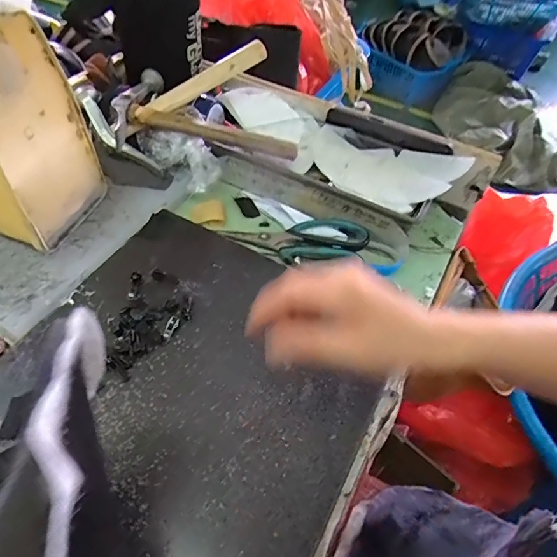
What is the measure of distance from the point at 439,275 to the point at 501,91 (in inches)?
77.25

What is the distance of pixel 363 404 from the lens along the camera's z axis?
1.210 ft

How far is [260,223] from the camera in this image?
0.54 metres

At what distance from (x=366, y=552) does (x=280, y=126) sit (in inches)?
19.25

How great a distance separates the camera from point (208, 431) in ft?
1.10

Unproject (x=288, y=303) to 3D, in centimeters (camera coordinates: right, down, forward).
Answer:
(0.6, 1.7, 27.6)

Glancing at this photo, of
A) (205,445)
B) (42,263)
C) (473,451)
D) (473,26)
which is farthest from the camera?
(473,26)

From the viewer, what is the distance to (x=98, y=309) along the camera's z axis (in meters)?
0.40

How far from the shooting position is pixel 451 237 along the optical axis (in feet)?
1.78

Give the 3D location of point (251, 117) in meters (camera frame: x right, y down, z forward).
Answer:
(-0.037, -0.213, 0.578)

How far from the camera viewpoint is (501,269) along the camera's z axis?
0.83 m

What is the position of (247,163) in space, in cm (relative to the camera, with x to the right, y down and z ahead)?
(-4.0, -14.2, 53.7)

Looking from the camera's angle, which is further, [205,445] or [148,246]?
[148,246]

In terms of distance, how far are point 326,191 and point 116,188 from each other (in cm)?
24.8

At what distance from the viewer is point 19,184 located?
0.37 m

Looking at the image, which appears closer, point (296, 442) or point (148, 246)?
point (296, 442)

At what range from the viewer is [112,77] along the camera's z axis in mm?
543

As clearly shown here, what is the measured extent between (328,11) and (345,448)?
2.772 feet

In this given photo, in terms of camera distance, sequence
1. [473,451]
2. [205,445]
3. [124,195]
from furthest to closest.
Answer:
[473,451], [124,195], [205,445]

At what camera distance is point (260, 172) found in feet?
1.75

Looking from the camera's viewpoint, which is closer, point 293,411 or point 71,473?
point 71,473

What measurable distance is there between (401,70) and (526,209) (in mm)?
1406

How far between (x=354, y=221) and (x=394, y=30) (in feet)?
5.74
